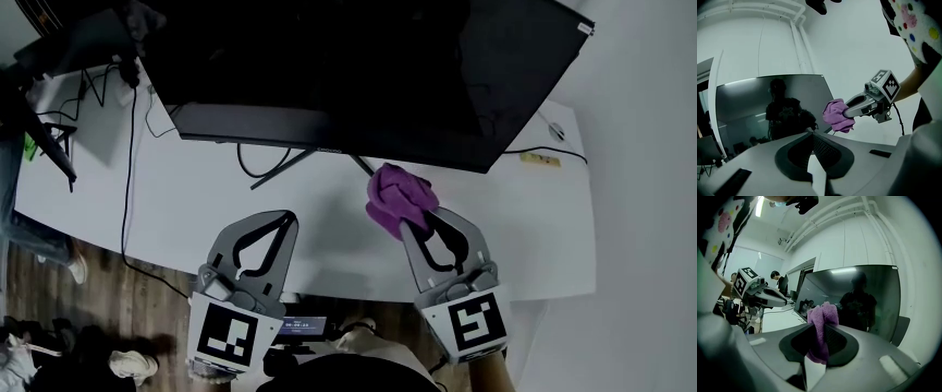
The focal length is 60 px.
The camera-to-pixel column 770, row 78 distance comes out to 24.5 cm.
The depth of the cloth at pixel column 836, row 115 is 20.3 cm.
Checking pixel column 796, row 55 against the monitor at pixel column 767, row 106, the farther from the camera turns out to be pixel column 796, row 55.
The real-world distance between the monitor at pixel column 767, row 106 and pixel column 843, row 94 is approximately 91.6 cm.
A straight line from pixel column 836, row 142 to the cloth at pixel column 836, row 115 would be 13.9 cm long.
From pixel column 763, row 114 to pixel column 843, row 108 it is 29.2 cm.
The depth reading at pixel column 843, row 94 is 92.7 cm.
